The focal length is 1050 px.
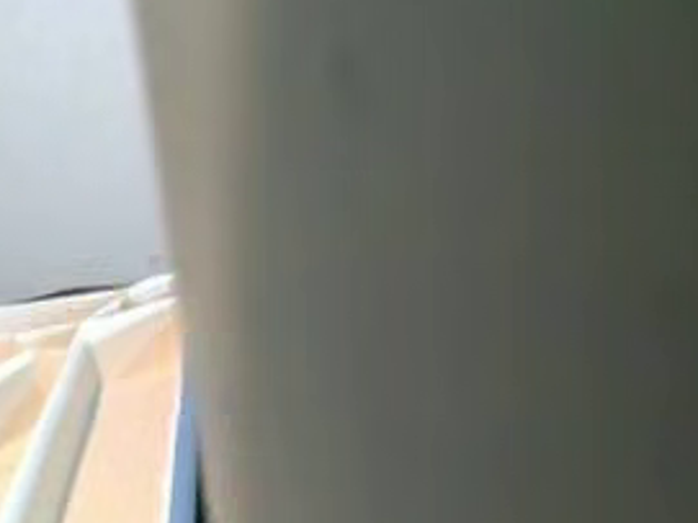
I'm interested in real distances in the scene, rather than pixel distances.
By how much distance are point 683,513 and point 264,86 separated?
2.9 centimetres

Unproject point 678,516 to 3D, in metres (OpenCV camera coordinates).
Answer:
(0.017, 0.013, 0.050)

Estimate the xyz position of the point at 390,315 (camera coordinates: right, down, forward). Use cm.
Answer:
(0.2, 0.2, 4.6)

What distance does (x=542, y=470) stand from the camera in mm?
50

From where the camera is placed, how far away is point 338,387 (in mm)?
50

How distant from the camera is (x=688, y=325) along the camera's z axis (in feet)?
0.15

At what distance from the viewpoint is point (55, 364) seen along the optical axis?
1.593 feet

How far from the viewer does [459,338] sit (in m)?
0.05

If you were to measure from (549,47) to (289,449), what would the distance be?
0.087ft

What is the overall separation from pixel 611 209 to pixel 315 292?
14 mm

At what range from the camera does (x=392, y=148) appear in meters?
0.04

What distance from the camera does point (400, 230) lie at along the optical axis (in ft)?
0.14

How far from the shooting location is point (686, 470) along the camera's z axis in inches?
1.93

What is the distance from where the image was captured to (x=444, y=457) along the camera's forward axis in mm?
50

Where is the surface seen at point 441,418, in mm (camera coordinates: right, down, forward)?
(5, 7, 49)

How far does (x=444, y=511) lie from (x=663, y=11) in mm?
26

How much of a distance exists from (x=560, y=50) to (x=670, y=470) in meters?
0.02
